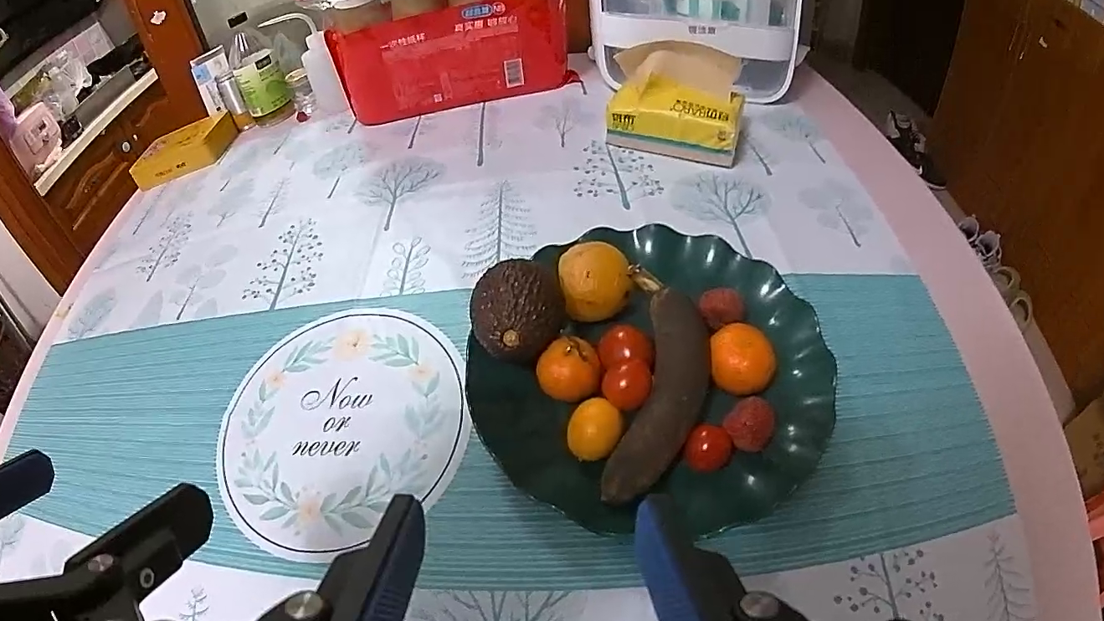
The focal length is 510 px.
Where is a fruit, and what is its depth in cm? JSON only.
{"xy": [631, 366], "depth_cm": 28.8}
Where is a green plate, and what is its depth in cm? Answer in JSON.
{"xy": [803, 457], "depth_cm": 26.2}
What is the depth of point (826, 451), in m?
0.285
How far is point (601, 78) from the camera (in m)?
0.604
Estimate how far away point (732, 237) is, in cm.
40.2
